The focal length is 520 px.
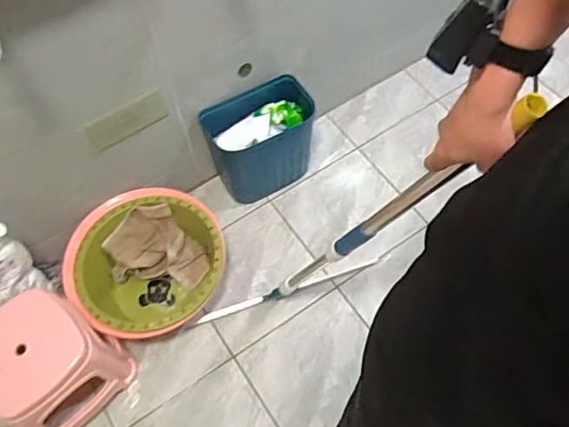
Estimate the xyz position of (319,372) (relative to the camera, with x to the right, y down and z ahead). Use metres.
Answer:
(0.079, 0.359, 1.179)

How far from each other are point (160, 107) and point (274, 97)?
0.936 feet

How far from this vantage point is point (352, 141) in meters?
1.484

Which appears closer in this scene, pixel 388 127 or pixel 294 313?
pixel 294 313

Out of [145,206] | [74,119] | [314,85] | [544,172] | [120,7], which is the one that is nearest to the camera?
[544,172]

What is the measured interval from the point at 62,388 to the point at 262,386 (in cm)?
41.5

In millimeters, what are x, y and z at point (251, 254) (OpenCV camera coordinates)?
(-85, 104, 1326)

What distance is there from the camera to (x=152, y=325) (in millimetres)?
1105

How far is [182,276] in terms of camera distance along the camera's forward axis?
4.143ft

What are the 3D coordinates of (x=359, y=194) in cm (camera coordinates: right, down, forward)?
(20.0, -5.0, 139.6)

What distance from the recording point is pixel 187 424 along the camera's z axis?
113.9cm

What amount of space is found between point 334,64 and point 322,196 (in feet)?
1.145

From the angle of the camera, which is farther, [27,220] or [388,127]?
[388,127]

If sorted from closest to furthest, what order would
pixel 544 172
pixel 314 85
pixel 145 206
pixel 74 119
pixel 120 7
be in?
pixel 544 172 → pixel 120 7 → pixel 74 119 → pixel 145 206 → pixel 314 85

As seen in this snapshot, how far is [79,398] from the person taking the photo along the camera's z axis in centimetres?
110.4

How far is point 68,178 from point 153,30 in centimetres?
37.0

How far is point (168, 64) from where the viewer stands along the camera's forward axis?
1.106m

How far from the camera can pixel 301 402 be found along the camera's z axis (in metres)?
1.154

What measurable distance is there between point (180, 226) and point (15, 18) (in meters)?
0.604

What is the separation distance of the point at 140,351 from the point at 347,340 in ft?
1.602

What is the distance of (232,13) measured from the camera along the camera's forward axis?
1.098 metres

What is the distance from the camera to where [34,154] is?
1.046 meters

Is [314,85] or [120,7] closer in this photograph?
[120,7]
